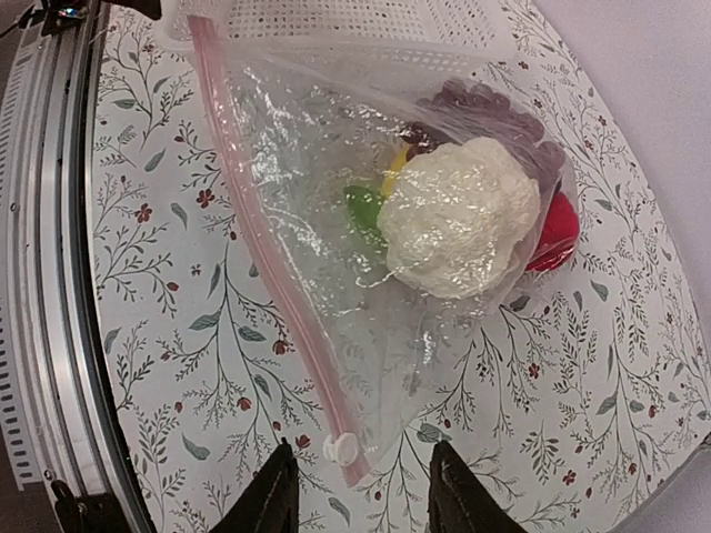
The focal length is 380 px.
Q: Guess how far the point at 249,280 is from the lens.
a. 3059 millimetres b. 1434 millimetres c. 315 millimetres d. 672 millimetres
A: c
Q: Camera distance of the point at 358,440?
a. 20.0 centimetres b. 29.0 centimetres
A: b
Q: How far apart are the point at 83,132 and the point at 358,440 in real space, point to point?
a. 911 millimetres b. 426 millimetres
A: b
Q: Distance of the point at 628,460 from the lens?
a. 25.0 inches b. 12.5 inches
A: b
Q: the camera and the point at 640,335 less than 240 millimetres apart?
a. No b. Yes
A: a
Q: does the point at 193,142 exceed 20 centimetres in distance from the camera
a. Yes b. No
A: a
